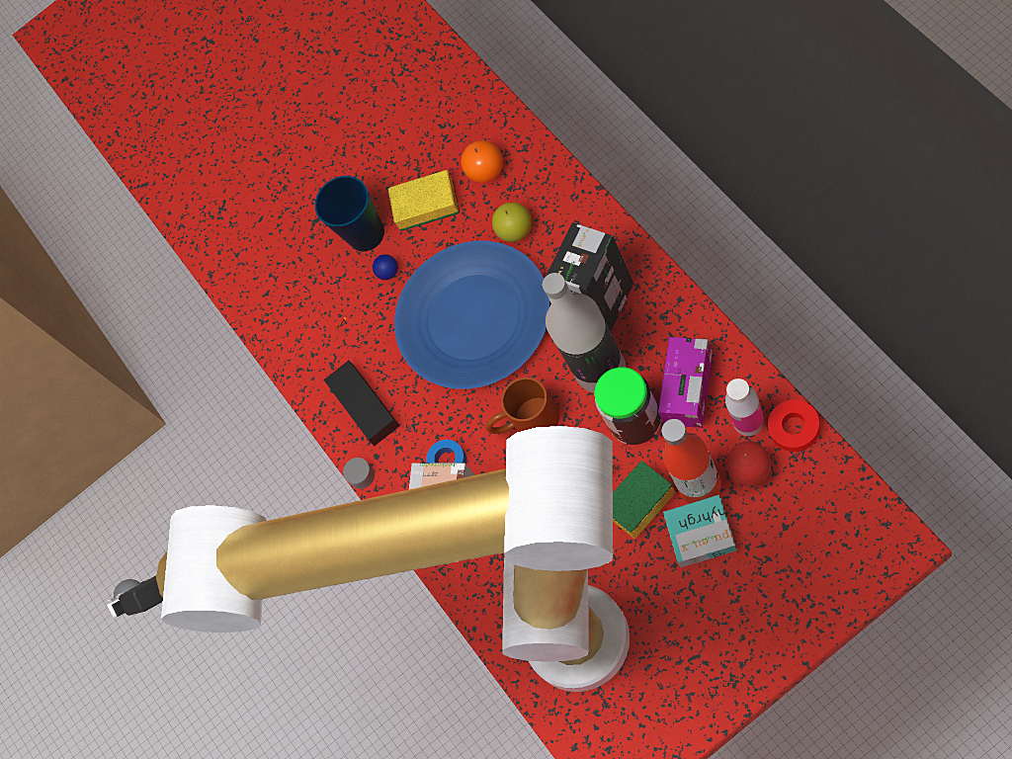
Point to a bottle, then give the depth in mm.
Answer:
(689, 463), 2106 mm

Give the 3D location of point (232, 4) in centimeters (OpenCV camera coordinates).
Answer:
(-47.2, -64.7, 278.7)

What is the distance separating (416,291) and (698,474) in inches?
22.81

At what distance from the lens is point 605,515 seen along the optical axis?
5.212ft

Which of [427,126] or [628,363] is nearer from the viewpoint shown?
[628,363]

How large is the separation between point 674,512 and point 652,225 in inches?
44.58

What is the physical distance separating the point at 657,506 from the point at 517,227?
0.487 meters

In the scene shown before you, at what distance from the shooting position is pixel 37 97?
3.774 m

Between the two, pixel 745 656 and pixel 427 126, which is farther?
pixel 427 126

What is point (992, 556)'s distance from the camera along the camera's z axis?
9.303 ft

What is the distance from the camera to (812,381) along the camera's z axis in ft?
9.963

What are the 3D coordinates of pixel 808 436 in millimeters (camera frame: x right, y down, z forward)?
(417, 78, 2224)

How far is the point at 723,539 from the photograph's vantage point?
2.193 m

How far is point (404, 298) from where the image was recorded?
247.0 centimetres

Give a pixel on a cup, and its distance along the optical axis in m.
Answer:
(346, 209), 2.524 m

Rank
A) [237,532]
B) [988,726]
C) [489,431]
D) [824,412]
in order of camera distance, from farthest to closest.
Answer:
[824,412]
[988,726]
[489,431]
[237,532]

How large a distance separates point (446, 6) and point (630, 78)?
21.79 inches

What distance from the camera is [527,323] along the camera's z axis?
240.7 centimetres

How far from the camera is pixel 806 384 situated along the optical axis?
9.966 feet
